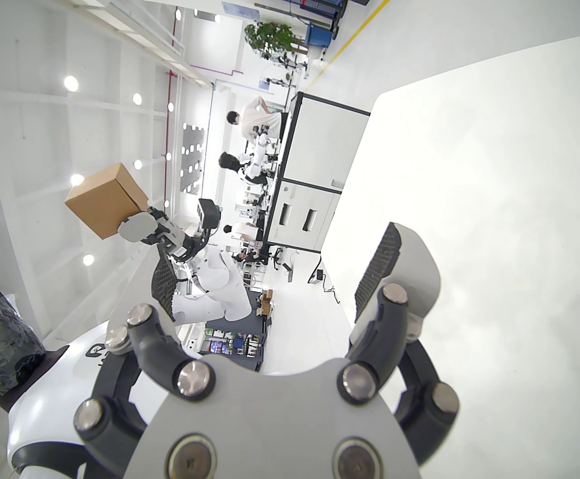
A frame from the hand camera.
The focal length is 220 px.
### How far away does the carton near (107,199) sit from the point where this was shot (centimetres)? Use a full sentence.
Looking through the camera, the carton near (107,199) is about 34 centimetres away.

### Am I right that the surface at (79,315) is closer to the camera than the surface at (459,295), or not?
no

### i need the depth for the surface at (40,214)
Measure in centimetres. Use a full sentence.
In this image, the depth of the surface at (40,214) is roughly 303 centimetres.

### Is the surface at (39,256) farther from the camera than the surface at (488,305), or is it the other way around? Use a full sentence.
Comparing the surface at (39,256) with the surface at (488,305), the object at greater depth is the surface at (39,256).

### The surface at (421,192) is less than 70 centimetres from camera, true?
yes

### Depth estimate for the surface at (36,272), please. Measure in centimetres. Use a full sentence.
From the look of it, the surface at (36,272) is 306 centimetres from the camera.

### Distance, the carton near (107,199) to the surface at (79,315) (centimetres)? Use a full sentence.
Taking depth into account, the carton near (107,199) and the surface at (79,315) are 519 centimetres apart.

